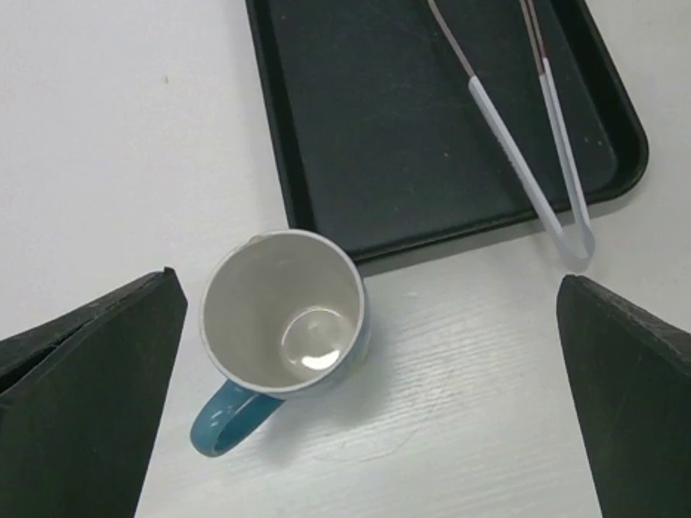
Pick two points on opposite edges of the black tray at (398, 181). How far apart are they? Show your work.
Actual span ≈ 23.9 cm
Edge pixels: (263, 85), (583, 5)
Span in pixels = √((583 - 263)² + (85 - 5)²) = 330 px
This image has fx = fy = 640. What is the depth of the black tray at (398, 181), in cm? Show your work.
Distance = focal length · actual span / span in pixels = 640 · 23.9 / 330 = 46.4 cm
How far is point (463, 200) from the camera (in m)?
0.434
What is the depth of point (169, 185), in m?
0.457
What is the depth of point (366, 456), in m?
0.380
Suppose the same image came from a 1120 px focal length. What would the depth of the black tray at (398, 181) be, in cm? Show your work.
Distance = focal length · actual span / span in pixels = 1120 · 23.9 / 330 = 81.1 cm
